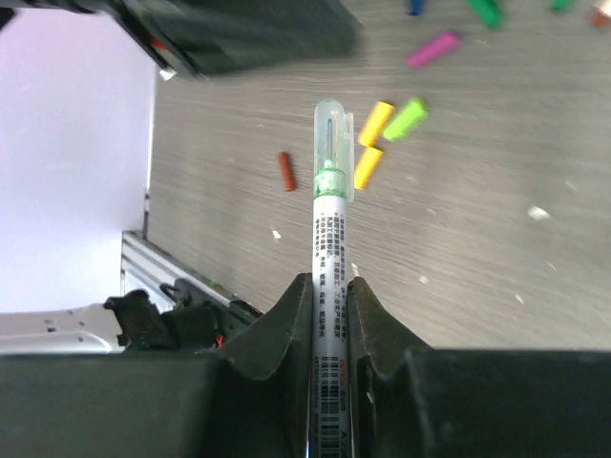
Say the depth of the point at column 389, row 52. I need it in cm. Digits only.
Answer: 35.2
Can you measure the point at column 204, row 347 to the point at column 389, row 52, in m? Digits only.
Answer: 0.407
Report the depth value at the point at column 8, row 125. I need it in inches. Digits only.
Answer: 24.6
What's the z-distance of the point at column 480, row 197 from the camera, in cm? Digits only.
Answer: 30.2
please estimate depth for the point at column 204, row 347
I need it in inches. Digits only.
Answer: 21.0
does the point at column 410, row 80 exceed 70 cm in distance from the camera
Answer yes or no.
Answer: no
